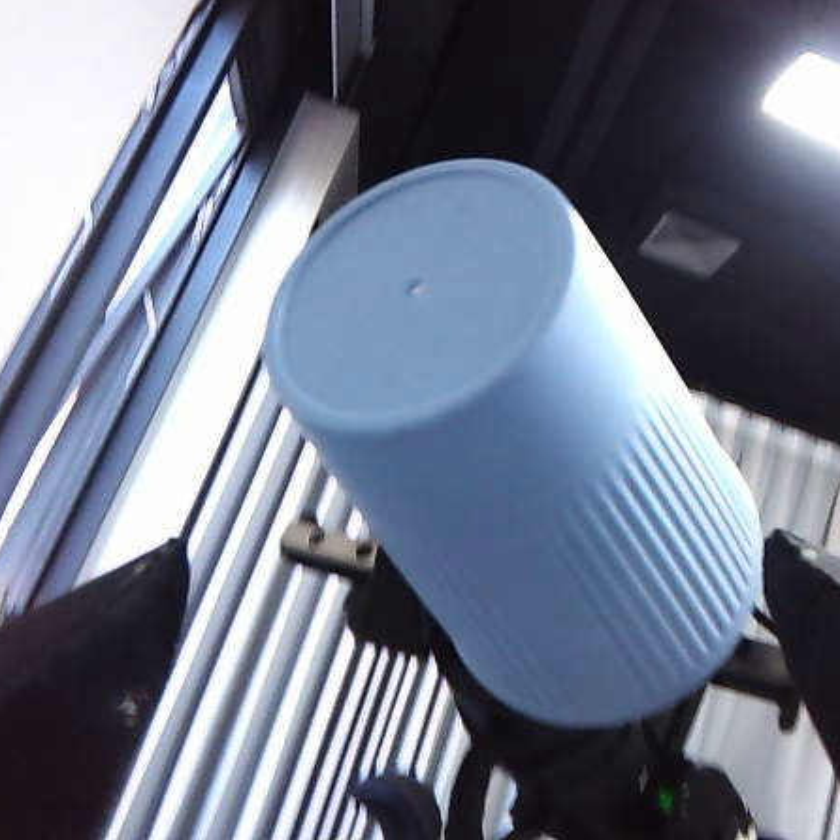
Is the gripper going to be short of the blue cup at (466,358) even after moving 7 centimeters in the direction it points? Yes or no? No.
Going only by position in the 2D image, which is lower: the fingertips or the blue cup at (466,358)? The fingertips.
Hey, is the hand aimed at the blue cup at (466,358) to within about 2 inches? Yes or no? Yes.
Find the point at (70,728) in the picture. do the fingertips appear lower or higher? Higher.
